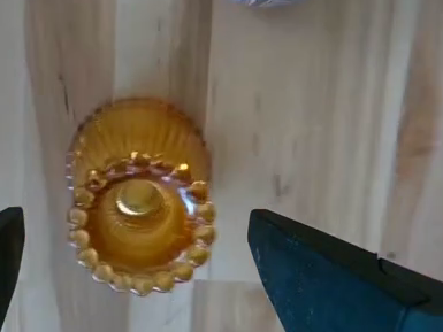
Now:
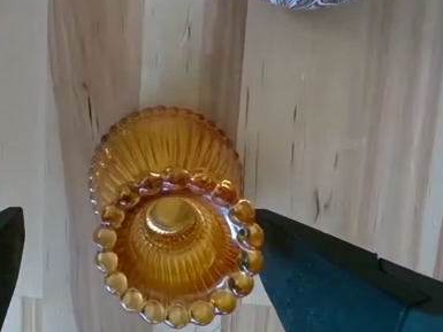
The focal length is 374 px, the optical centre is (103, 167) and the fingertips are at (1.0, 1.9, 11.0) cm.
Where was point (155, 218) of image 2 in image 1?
[125, 201]
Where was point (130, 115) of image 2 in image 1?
[104, 106]
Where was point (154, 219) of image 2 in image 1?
[125, 202]
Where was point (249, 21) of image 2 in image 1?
[214, 17]
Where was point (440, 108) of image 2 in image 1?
[385, 96]
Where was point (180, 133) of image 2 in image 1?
[150, 122]
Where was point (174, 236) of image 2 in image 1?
[143, 216]
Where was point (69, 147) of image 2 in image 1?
[47, 136]
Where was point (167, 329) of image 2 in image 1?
[136, 299]
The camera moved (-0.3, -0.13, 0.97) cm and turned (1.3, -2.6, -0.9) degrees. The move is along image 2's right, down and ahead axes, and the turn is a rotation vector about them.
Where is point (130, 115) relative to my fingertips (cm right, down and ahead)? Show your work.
In image 1: (104, 106)
Lens distortion: small
Without the rotation = (104, 106) rotated by (-1.3, 2.6, 0.9) degrees = (122, 115)
Disparity in x = 122 - 130 = -8 px, too small to triangulate
Depth by eye ≈ 16.8 cm
Right of the camera = (x - centre x) · depth / focal length = (130 - 103) · 16.8 / 374 = 1.2 cm
Down from the camera = (y - centre y) · depth / focal length = (115 - 167) · 16.8 / 374 = -2.3 cm
From the fingertips = (right, down, depth) - fingertips = (1.2, -2.3, 16.8) - (1.0, 1.9, 11.0) = (0.2, -4.2, 5.8) cm
Is that point where the fingertips would close? no
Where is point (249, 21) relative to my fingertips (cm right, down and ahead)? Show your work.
In image 1: (214, 17)
Lens distortion: small
Without the rotation = (214, 17) rotated by (-1.3, 2.6, 0.9) degrees = (234, 27)
Disparity in x = 234 - 249 = -15 px
Pixels from centre = 234 - 103 = 131 px
Depth = (focal length · move right - pixels from centre · move ahead) / disparity = (374 · (-0.3) - 131 · 0.97) / (-15) = (-112.2 - 127.07) / (-15) = -239.27 / (-15) = 16.0 cm
Right of the camera = (x - centre x) · depth / focal length = (249 - 103) · 16.0 / 374 = 6.2 cm
Down from the camera = (y - centre y) · depth / focal length = (21 - 167) · 16.0 / 374 = -6.2 cm
From the fingertips = (right, down, depth) - fingertips = (6.2, -6.2, 16.0) - (1.0, 1.9, 11.0) = (5.2, -8.1, 5.0) cm
Is that point where the fingertips would close? no
